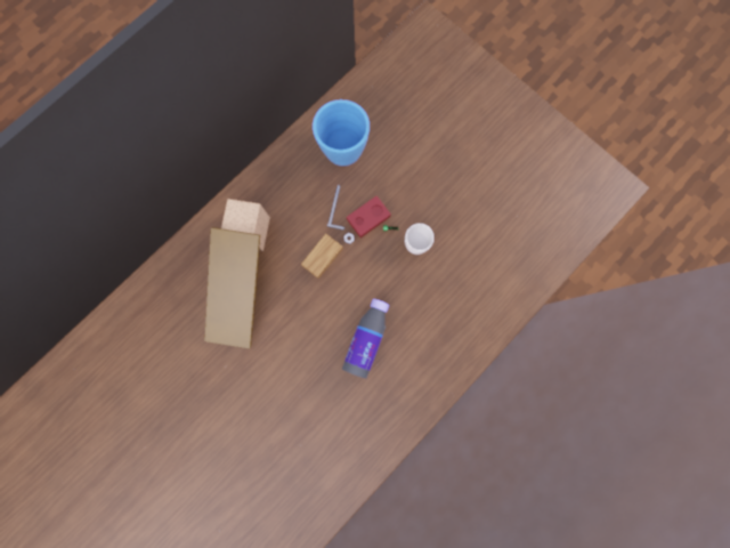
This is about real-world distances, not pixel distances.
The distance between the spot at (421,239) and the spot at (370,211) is 108mm.
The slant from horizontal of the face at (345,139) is 1°.
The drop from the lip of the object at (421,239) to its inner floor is 43mm.
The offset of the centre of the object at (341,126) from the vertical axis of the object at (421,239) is 234mm.
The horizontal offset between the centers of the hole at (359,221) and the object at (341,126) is 154mm.
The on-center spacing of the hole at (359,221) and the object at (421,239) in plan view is 113mm.
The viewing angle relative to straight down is 9°.
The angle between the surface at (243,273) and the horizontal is 24°.
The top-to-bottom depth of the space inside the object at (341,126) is 83mm.
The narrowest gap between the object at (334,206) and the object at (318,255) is 17mm.
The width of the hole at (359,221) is 16mm.
